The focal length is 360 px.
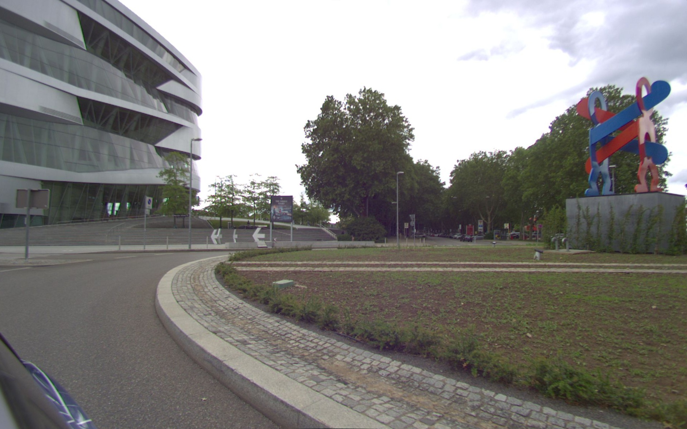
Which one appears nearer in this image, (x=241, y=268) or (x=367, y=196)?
(x=241, y=268)

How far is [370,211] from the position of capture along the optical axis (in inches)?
2441

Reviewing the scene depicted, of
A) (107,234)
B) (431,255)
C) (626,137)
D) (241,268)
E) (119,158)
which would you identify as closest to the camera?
(241,268)

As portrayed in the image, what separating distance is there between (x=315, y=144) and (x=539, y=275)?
50.4 m

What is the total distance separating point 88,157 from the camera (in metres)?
67.2

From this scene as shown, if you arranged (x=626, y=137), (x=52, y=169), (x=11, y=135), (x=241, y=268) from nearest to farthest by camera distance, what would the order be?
(x=241, y=268) → (x=626, y=137) → (x=11, y=135) → (x=52, y=169)

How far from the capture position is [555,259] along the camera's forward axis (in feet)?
38.2

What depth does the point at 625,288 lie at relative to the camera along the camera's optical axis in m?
6.29

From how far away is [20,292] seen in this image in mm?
7733

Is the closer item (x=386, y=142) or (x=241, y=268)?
(x=241, y=268)

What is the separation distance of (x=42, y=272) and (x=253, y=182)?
65453 millimetres

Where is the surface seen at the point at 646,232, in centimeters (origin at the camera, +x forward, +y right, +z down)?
(1358, 1171, 72)

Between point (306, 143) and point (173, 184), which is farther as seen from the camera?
point (173, 184)

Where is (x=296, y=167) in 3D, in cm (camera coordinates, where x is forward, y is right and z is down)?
(5608, -654, -701)

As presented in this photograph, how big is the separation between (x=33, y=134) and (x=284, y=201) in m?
45.0

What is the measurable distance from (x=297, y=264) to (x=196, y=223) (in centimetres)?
7021

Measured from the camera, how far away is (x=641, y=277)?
7.54 meters

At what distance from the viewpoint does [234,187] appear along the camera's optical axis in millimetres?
63397

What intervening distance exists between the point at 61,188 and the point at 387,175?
7189cm

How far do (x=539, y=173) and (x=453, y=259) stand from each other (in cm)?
5665

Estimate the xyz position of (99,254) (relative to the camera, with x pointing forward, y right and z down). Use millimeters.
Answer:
(21334, -14251, 2398)

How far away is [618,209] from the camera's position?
14806mm

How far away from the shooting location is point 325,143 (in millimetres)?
52139
